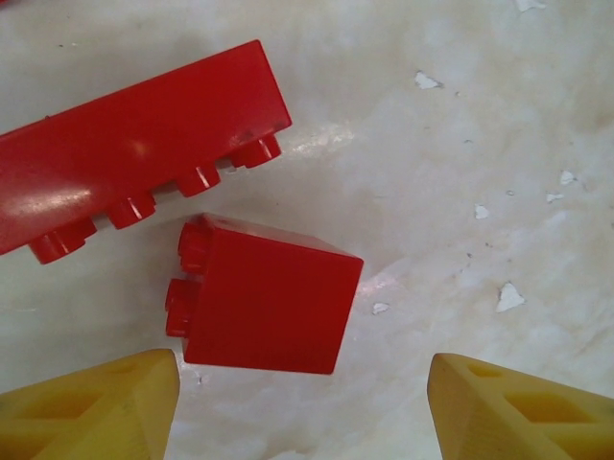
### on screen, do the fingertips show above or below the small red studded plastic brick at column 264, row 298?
Below

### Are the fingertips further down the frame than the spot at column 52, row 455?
No

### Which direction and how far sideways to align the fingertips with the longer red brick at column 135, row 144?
1.3 in to the left

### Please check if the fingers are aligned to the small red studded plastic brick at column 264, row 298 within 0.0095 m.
No

